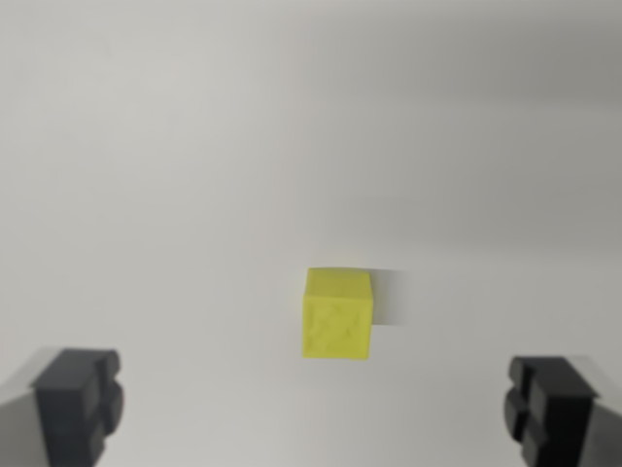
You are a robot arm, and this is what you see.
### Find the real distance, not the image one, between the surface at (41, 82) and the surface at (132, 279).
~17.5 centimetres.

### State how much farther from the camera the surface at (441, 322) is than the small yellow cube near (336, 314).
~6.1 centimetres.

